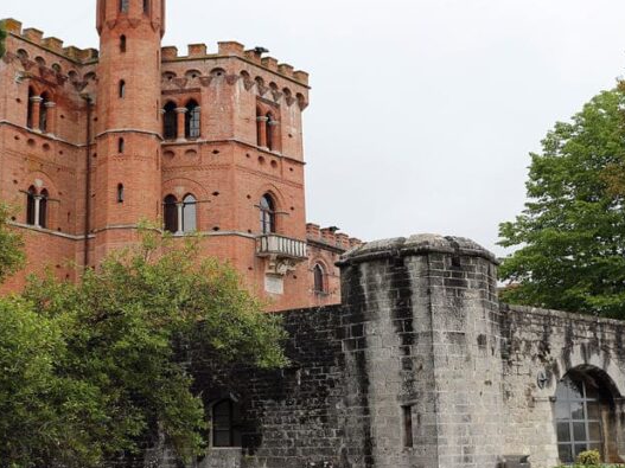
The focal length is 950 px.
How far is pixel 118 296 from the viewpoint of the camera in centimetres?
1615

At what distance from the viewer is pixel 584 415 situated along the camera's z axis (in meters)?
19.4

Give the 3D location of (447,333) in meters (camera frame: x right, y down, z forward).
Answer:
(2.29, 1.69, 16.04)

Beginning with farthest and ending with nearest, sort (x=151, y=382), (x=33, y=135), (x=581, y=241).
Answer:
1. (x=33, y=135)
2. (x=581, y=241)
3. (x=151, y=382)

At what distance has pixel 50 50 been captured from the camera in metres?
37.9

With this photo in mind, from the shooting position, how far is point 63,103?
126 ft

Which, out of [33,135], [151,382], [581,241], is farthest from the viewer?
[33,135]

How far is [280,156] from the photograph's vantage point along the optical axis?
4156 centimetres

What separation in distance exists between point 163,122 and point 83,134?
3373 millimetres

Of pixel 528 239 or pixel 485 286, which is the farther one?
pixel 528 239

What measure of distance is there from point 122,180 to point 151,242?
19245mm

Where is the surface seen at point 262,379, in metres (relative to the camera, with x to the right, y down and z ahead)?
(-0.96, 2.80, 18.11)

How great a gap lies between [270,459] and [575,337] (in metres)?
6.42

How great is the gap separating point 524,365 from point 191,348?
647 centimetres

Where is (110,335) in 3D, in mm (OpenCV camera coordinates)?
(-3335, 1687, 15553)

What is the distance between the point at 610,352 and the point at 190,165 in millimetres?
23414

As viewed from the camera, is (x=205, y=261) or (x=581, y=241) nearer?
(x=205, y=261)

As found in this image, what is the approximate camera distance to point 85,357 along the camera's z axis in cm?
1512

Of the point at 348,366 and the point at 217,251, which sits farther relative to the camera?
the point at 217,251

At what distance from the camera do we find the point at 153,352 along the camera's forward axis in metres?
15.9

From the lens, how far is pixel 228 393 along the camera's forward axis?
18.5 m

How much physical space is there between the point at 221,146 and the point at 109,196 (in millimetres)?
5284

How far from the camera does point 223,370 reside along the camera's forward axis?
18609 millimetres
